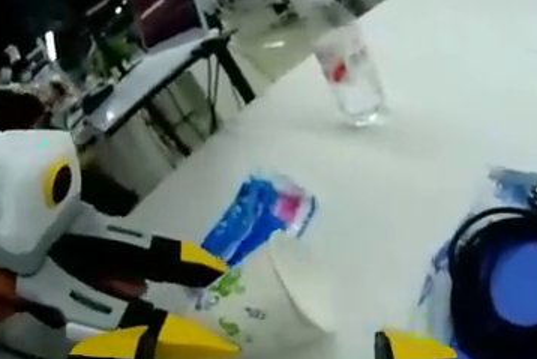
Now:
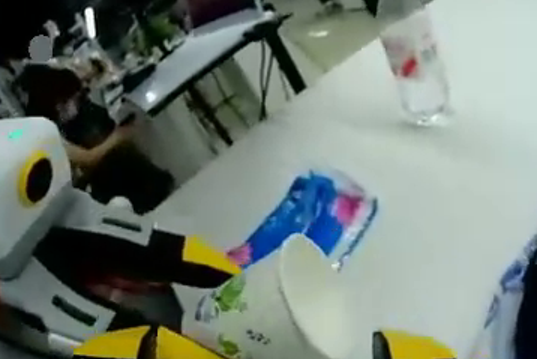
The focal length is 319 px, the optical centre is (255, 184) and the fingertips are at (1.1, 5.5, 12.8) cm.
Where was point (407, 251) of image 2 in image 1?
[344, 242]
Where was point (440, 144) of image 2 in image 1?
[378, 142]
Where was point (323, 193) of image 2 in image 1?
[263, 195]
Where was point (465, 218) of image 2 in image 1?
[399, 207]
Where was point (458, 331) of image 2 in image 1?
[393, 309]
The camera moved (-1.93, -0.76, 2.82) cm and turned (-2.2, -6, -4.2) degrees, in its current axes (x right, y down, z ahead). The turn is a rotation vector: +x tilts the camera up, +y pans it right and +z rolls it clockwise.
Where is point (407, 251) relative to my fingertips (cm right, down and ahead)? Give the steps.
Same point in image 1: (344, 242)
Lens distortion: too large to triangulate
Depth ≈ 22.8 cm
Right of the camera ≈ 12.0 cm
Down from the camera ≈ 5.3 cm
From the fingertips = (right, down, depth) − fingertips = (12.0, 5.3, 22.8) − (1.1, 5.5, 12.8) = (10.9, -0.2, 10.0) cm
Would the fingertips close on that exact spot? no
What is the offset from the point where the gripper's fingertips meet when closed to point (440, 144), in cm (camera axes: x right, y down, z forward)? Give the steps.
Same point in image 1: (378, 142)
Lens distortion: too large to triangulate
Depth ≈ 29.1 cm
Right of the camera ≈ 19.2 cm
Down from the camera ≈ -4.2 cm
From the fingertips = (right, down, depth) − fingertips = (19.2, -4.2, 29.1) − (1.1, 5.5, 12.8) = (18.1, -9.7, 16.3) cm
Would the fingertips close on that exact spot? no
